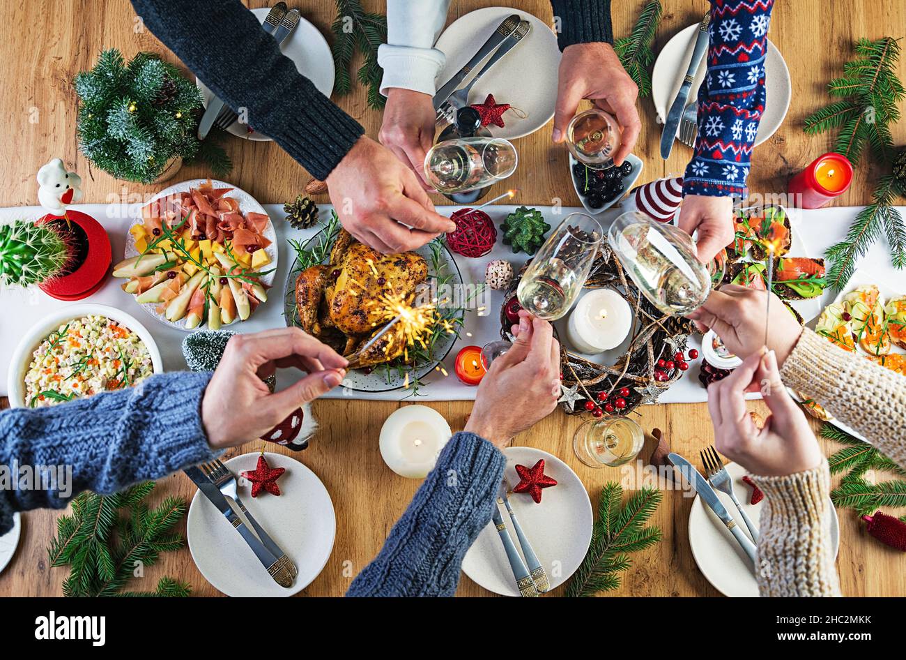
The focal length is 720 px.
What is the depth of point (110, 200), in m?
1.082
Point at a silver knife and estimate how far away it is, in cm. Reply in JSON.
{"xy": [684, 91], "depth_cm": 106.7}
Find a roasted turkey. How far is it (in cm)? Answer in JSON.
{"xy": [355, 296], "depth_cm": 93.4}
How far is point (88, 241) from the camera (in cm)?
101.9
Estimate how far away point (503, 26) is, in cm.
105.1
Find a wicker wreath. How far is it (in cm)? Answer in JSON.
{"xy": [638, 354], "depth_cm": 100.6}
